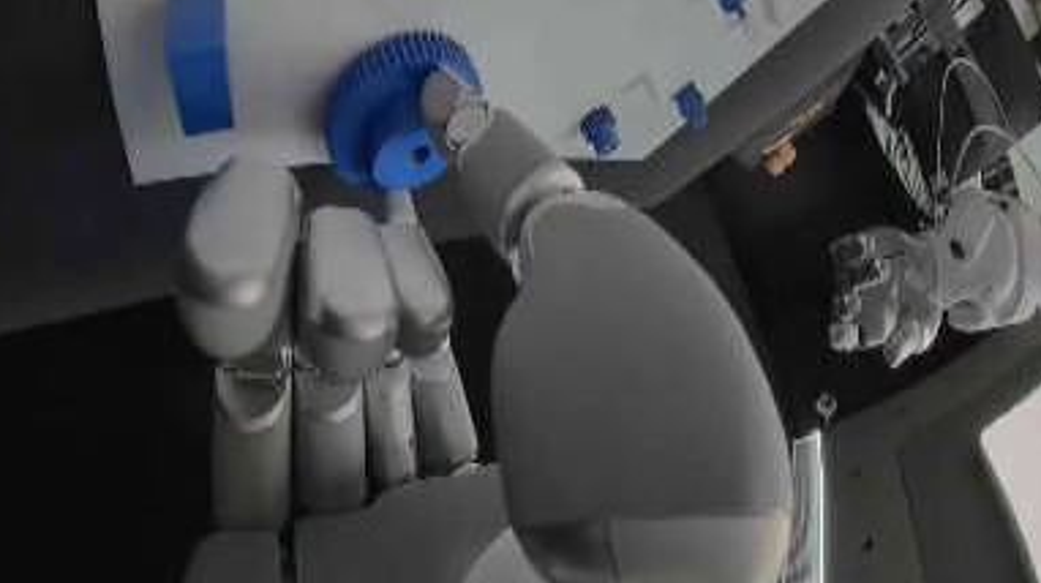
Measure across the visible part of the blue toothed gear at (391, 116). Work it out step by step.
True span ≈ 6.0 cm
Edges: (362, 187), (427, 31)
Apparent span = sqrt((427 - 362)^2 + (187 - 31)^2) = 169 px
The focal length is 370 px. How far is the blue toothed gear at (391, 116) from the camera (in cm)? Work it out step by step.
Depth = focal length * true span / apparent span = 370 * 6.0 / 169 = 13.1 cm
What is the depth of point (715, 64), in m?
0.223
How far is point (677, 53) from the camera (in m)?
0.188
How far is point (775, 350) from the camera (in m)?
2.125
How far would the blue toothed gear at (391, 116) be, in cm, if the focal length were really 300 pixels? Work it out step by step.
Depth = focal length * true span / apparent span = 300 * 6.0 / 169 = 10.7 cm
